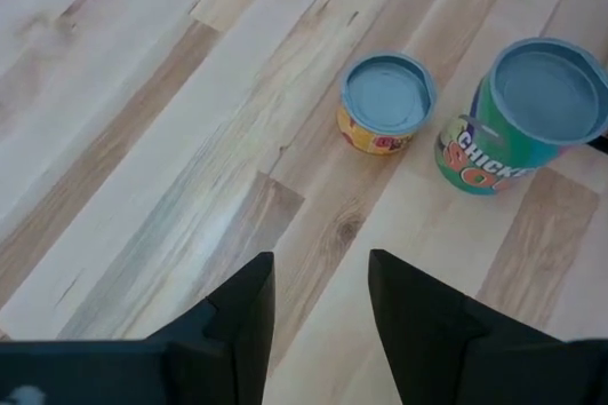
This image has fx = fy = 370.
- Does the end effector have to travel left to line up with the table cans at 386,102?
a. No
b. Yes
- a
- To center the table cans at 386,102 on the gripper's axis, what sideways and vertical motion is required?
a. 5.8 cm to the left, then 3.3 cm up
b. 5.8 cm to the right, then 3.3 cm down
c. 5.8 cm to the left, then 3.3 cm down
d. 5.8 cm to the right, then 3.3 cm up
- d
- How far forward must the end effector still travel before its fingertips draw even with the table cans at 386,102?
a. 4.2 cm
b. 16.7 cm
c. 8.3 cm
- b
